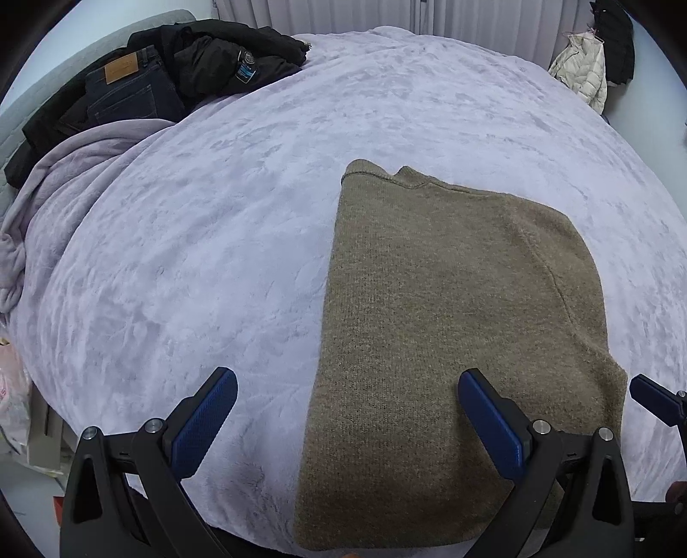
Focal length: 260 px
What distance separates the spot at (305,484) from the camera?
0.102 meters.
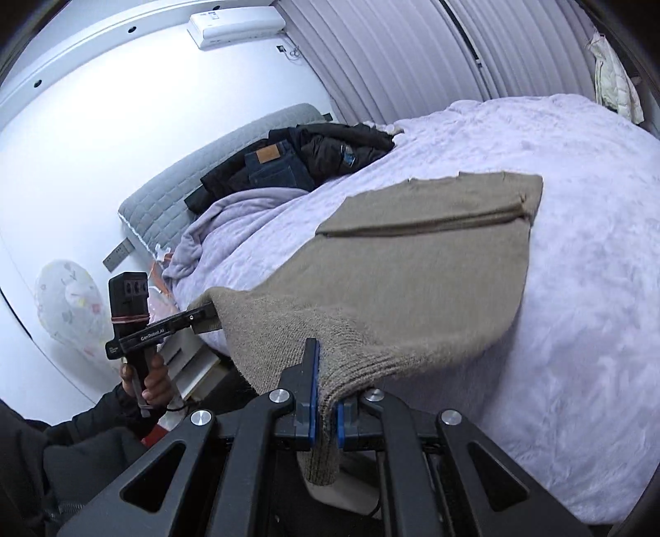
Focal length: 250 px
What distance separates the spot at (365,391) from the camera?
0.088 meters.
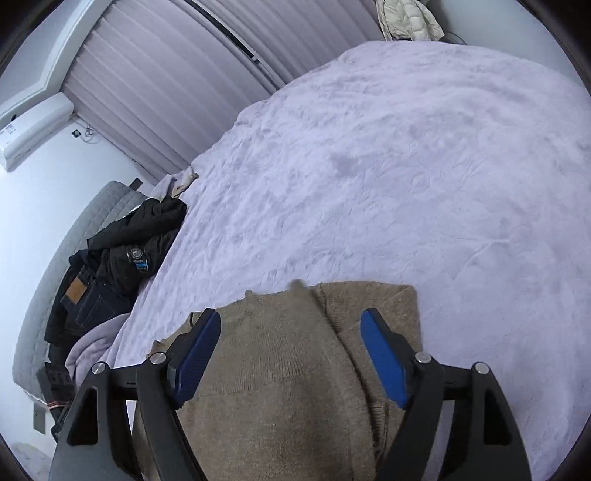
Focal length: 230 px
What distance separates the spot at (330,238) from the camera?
0.238 meters.
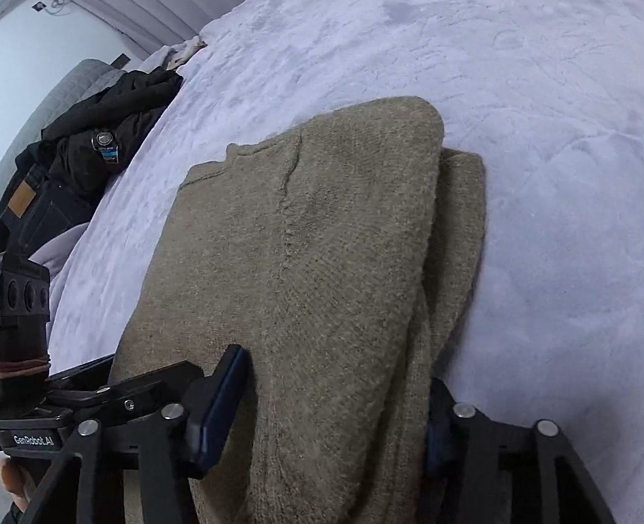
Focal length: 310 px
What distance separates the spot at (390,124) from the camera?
0.124 meters.
